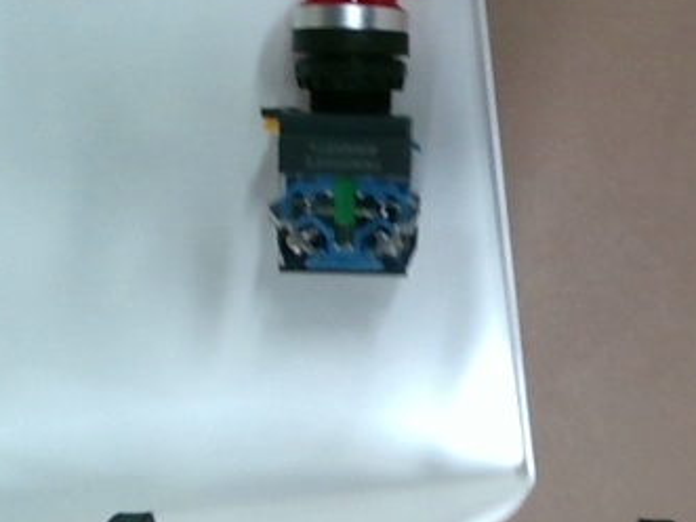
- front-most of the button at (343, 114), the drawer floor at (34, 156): The button.
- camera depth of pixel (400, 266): 20 centimeters.
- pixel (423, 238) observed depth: 23 centimeters.
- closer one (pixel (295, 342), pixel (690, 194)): Pixel (295, 342).
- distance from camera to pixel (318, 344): 24 centimeters.
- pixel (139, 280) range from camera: 24 centimeters.
